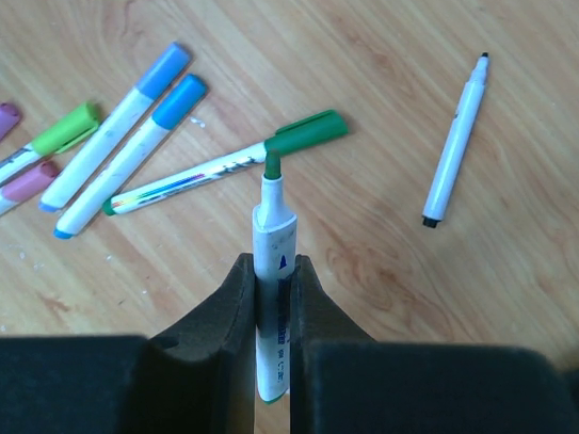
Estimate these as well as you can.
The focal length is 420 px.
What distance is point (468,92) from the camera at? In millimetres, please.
191 millimetres
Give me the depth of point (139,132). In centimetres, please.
22 centimetres
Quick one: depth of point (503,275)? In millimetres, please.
211 millimetres
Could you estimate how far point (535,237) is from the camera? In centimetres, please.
20 centimetres
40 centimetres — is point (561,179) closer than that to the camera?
yes
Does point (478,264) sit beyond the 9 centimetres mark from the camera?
yes
